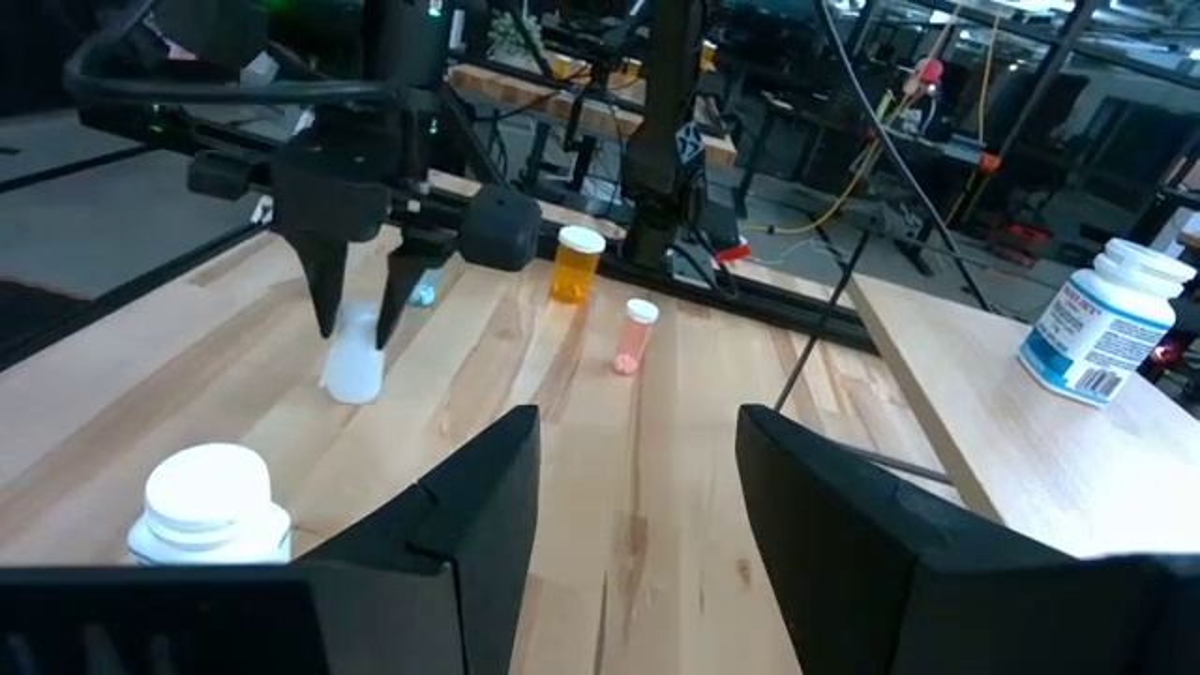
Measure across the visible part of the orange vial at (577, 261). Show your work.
Real span ≈ 7.4 cm
Opposite edges: (571, 302), (583, 228)
Span in the image = √((583 − 571)² + (302 − 228)²) = 75 px
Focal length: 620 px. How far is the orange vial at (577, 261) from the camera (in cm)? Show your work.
Distance from the camera = focal length × real span ÷ span in the image = 620 × 7.4 ÷ 75 = 61.2 cm
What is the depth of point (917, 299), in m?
0.422
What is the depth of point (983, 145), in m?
3.561
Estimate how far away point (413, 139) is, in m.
0.320
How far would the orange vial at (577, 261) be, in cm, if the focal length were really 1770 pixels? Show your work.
Distance from the camera = focal length × real span ÷ span in the image = 1770 × 7.4 ÷ 75 = 174.6 cm
